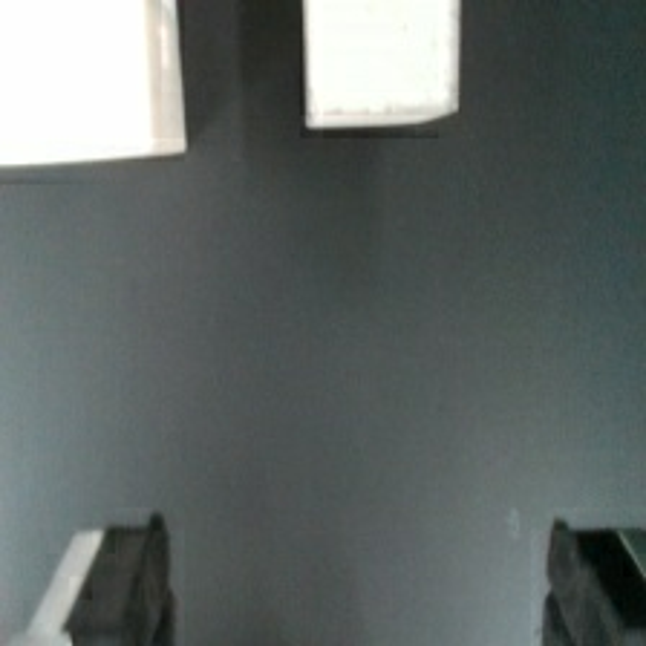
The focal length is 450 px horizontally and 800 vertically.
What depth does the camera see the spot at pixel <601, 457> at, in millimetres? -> 139 millimetres
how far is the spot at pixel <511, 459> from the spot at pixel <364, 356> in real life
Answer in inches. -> 1.9 inches
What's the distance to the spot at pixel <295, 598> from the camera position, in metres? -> 0.135 metres
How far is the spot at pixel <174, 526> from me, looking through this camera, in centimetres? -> 13.0 centimetres
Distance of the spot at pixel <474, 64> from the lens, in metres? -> 0.124 metres
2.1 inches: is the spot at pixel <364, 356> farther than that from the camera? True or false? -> True
